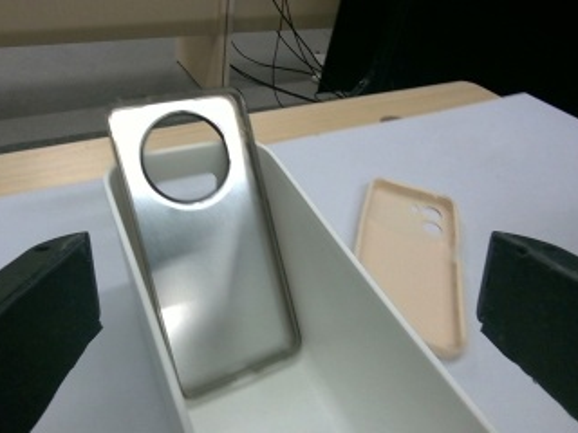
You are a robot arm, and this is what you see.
The distance of the surface at x=335, y=125 from the surface at x=98, y=143 is about 288 millimeters.
The range from the camera to the surface at x=51, y=325 is 70 millimeters.
The surface at x=98, y=143 lies at roughly 411 millimeters from the camera.
The distance from the camera to the surface at x=26, y=107 is 1602 millimeters.
The z-distance from the camera to the surface at x=183, y=287 is 215 millimeters.
The straight-line distance between the surface at x=183, y=287 and the surface at x=51, y=325 is 147 millimeters.
In this image, the depth of the surface at x=335, y=125 is roughly 513 millimeters.
